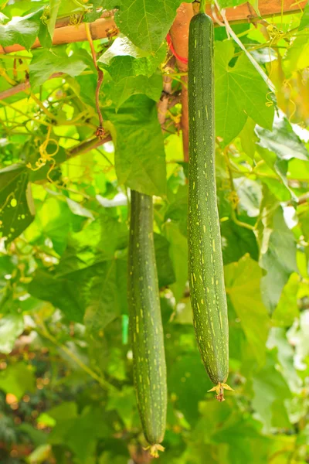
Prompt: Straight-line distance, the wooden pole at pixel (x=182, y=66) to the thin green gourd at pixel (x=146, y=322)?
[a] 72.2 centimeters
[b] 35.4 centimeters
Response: b

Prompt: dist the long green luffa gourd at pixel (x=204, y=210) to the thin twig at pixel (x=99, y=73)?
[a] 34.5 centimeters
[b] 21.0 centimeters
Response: b

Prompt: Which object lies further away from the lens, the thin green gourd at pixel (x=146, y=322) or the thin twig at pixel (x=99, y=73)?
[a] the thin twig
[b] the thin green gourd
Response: b

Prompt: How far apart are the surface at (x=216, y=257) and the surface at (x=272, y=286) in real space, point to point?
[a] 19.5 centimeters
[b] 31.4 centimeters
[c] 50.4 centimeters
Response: b

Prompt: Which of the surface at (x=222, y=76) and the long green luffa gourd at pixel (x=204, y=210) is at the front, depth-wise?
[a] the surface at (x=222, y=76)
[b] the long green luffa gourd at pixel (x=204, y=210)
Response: b

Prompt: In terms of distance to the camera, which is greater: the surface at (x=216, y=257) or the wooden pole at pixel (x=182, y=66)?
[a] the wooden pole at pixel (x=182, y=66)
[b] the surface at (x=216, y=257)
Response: a

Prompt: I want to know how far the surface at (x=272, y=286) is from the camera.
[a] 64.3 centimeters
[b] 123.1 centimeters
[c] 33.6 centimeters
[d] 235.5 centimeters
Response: b

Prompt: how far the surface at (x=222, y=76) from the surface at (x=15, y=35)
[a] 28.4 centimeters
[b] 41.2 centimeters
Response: a

